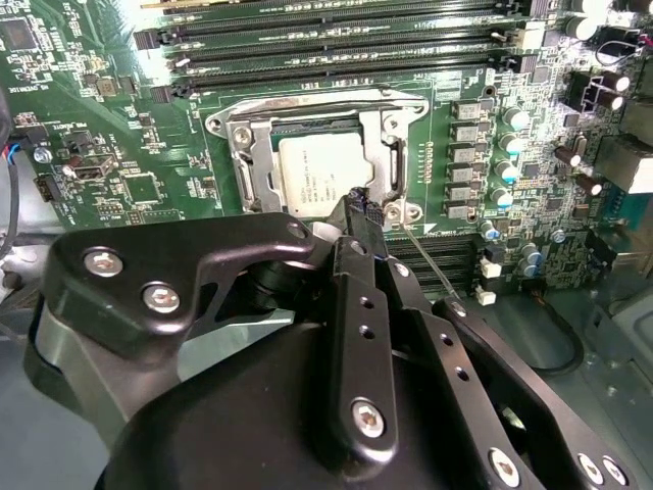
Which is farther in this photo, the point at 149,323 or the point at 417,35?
the point at 417,35

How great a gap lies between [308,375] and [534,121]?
0.568 ft

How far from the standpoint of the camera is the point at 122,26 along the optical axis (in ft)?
0.54

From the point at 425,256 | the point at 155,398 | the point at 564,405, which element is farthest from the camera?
the point at 425,256

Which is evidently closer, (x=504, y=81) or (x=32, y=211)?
(x=504, y=81)

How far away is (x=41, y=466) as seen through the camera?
0.601 ft

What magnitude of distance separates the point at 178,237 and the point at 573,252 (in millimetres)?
227

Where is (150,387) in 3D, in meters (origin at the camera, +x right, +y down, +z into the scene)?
(-0.029, 0.024, 0.066)

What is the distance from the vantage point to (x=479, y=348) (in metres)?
0.11

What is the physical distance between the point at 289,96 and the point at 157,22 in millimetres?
60

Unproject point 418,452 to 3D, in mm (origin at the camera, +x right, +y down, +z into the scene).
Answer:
(16, 37, 70)

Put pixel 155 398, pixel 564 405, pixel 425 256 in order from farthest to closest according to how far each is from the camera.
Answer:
pixel 425 256 > pixel 564 405 > pixel 155 398

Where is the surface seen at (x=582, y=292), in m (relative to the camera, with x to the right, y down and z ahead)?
(0.156, 0.030, 0.243)

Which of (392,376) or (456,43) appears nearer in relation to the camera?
(392,376)

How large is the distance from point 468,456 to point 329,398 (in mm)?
26

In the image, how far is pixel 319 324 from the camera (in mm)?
93

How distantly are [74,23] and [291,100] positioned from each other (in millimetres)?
93

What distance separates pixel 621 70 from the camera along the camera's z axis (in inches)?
6.85

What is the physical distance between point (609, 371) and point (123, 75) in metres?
0.27

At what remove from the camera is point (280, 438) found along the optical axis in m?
0.06

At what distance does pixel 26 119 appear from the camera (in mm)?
186

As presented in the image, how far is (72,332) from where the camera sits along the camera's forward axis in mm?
68

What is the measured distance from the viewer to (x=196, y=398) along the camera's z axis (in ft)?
0.20
